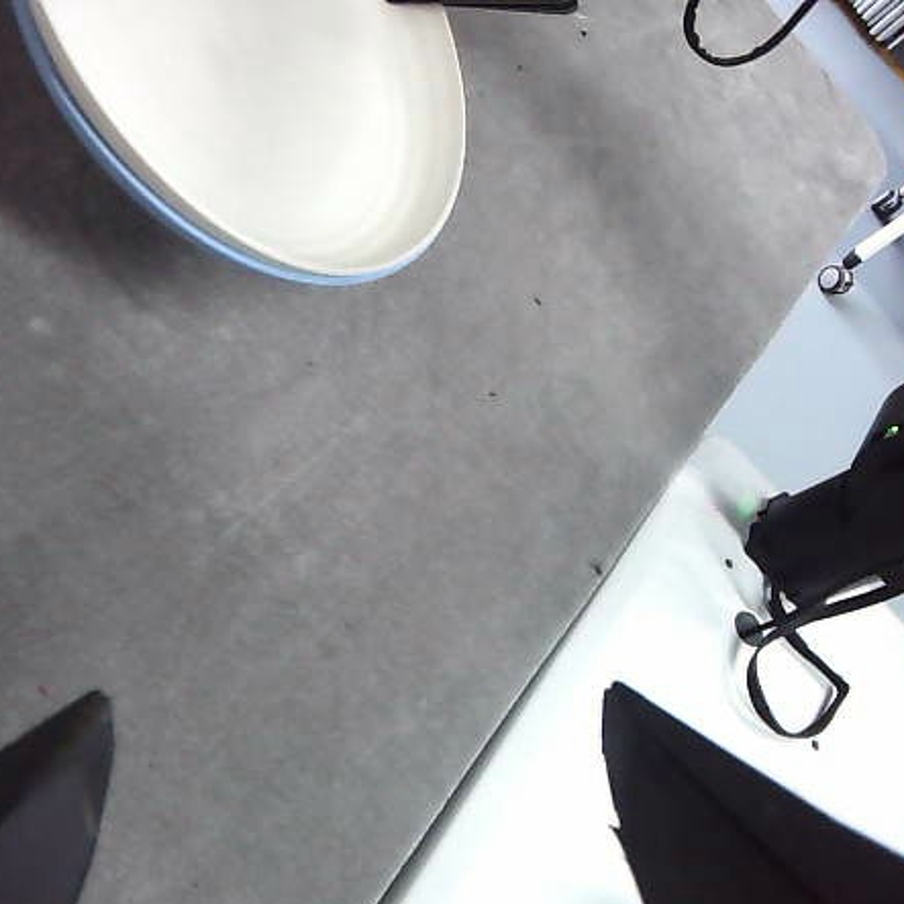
Q1. Project the fingertip-to-white plate near [266, 123] vector onto the approach axis: how long is it?
A: 314 mm
B: 533 mm
C: 904 mm
A1. A

Q2. is it lined up with the white plate near [266, 123] within 50 mm or not
A: No
B: Yes
A2. A

